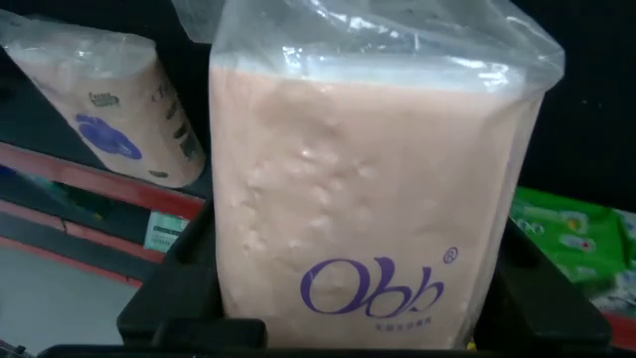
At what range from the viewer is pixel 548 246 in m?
0.293

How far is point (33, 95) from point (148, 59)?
1.312 ft

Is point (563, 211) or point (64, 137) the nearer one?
point (563, 211)

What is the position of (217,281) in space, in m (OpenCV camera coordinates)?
(-0.024, 0.025, 0.078)

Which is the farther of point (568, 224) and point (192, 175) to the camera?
point (192, 175)

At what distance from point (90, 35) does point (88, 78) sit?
0.042 meters

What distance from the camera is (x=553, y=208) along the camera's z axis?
312mm

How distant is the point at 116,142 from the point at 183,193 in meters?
0.105

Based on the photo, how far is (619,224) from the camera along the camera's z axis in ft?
0.997

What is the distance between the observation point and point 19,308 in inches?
49.46

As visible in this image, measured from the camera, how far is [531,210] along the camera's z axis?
310 millimetres

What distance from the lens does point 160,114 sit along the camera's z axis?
36.4 cm

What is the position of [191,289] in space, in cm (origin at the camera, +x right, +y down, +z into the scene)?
(-2.9, 2.6, 7.4)

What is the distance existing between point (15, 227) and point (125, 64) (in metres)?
1.451

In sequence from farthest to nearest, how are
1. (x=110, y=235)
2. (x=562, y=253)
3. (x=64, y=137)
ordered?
(x=110, y=235), (x=64, y=137), (x=562, y=253)

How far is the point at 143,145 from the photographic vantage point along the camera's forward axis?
37.7 cm

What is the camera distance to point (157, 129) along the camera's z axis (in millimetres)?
369

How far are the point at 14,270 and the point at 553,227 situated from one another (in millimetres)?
1828

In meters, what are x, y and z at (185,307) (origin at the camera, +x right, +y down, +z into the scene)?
(-0.029, 0.028, 0.070)

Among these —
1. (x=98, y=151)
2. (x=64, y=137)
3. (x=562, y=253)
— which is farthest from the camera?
(x=64, y=137)

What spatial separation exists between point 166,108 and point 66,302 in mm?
1352

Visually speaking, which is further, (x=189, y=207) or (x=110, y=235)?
(x=110, y=235)

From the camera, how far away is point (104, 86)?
12.44 inches
